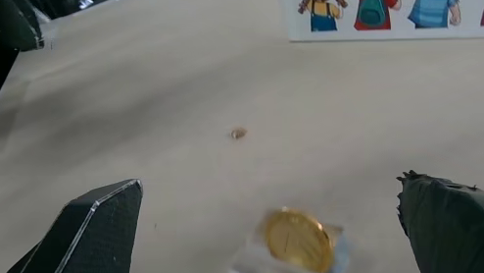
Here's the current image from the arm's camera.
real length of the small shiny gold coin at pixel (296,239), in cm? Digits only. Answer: 2.5
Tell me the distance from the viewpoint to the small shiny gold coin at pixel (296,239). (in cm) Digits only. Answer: 13.1
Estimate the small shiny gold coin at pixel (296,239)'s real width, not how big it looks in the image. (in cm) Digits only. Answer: 1.7
